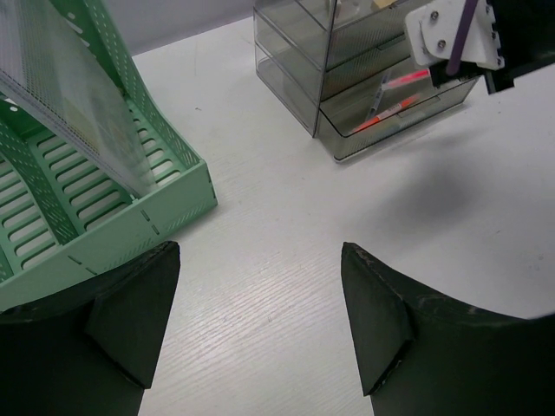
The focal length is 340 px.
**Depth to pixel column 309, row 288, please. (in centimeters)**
Around 38.7 cm.

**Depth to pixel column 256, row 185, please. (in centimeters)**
Around 45.2 cm.

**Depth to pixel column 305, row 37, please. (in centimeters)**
Around 39.0 cm.

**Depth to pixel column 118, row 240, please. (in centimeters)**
Around 36.0 cm.

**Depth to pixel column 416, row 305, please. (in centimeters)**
Around 7.8 cm.

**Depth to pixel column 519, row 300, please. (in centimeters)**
Around 37.8 cm.

